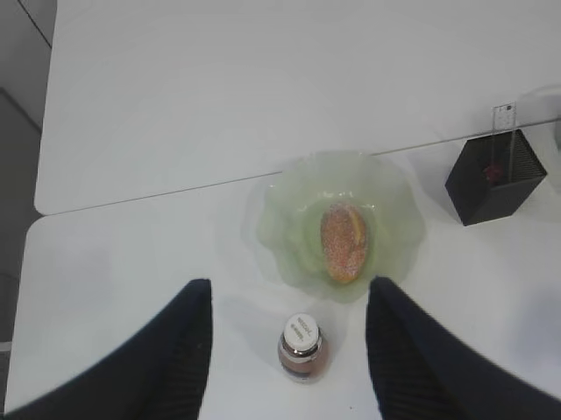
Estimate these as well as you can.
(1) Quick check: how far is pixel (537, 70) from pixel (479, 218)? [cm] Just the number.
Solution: 32.8
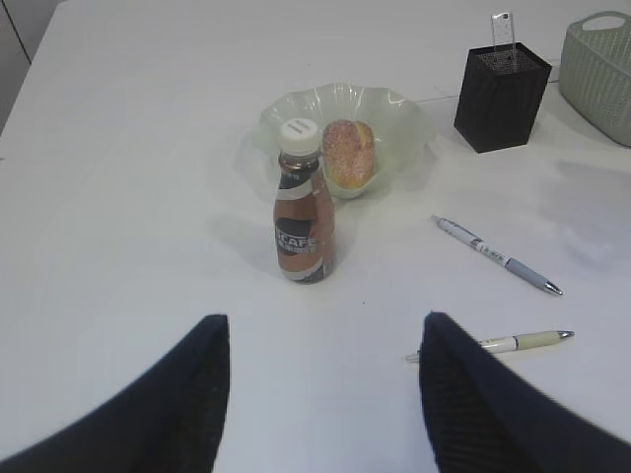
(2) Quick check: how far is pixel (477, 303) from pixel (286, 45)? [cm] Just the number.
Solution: 62.2
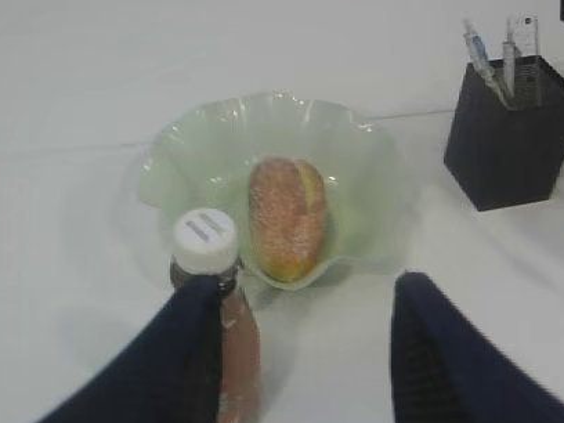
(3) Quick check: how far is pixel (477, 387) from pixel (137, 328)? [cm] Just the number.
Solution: 43.6
